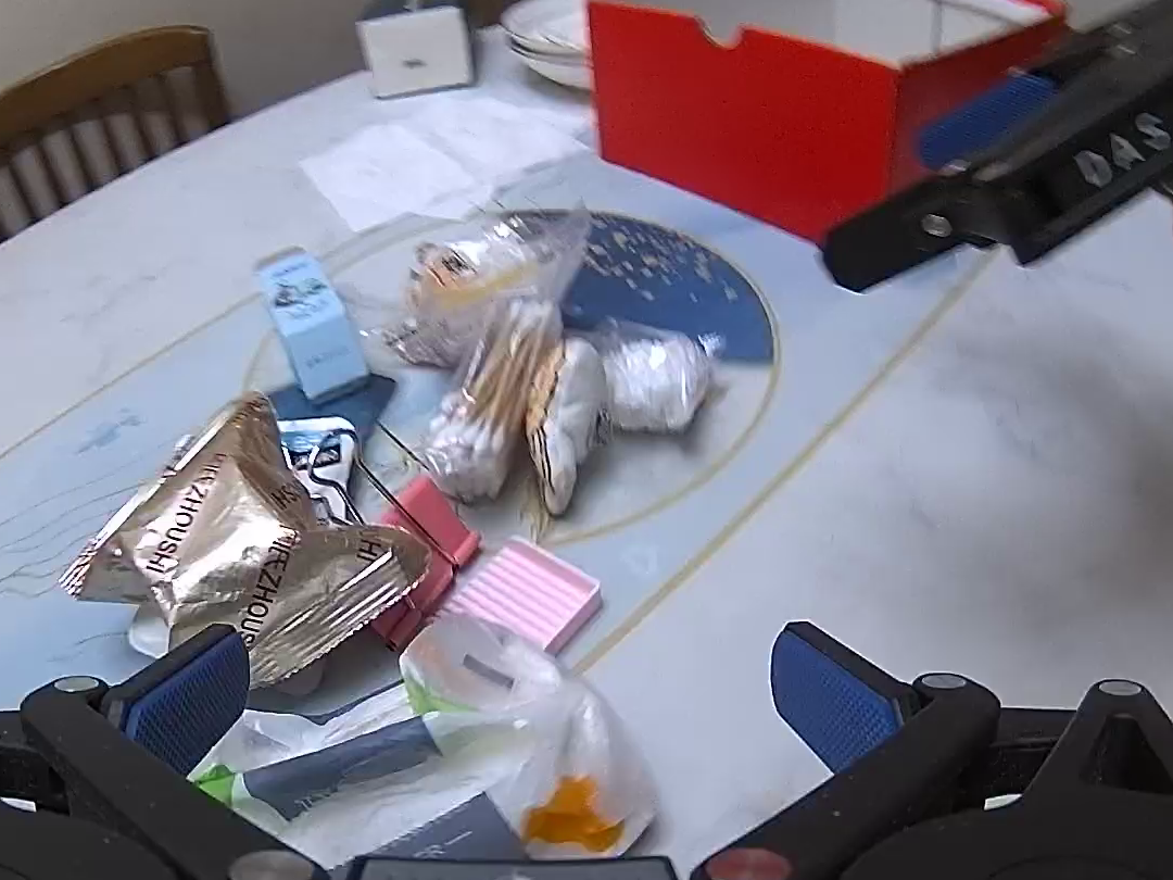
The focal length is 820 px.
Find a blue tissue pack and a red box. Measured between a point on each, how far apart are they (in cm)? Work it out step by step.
Blue tissue pack: at (317, 334), depth ≈ 34.4 cm
Red box: at (782, 83), depth ≈ 35.4 cm
Offset across the image ≈ 25.0 cm
Depth offset = 35.4 - 34.4 = 1.0 cm
Total distance = √(offset across the image² + depth offset²) = √(25.0² + 1.0²) = 25.0 cm
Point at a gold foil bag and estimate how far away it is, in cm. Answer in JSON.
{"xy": [227, 539], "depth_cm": 22.1}
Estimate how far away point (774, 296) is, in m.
0.369
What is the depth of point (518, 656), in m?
0.219
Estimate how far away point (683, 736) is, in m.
0.221
